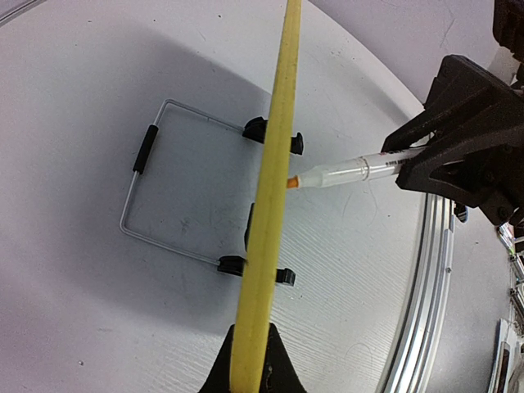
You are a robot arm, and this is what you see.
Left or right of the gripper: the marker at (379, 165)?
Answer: Right.
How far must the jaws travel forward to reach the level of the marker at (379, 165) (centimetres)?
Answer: 3.9 cm.
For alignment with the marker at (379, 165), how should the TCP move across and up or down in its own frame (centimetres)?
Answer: 5.1 cm to the right, 5.1 cm up.
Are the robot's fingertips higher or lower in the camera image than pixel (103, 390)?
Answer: Higher.
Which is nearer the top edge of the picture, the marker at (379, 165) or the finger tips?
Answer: The marker at (379, 165).
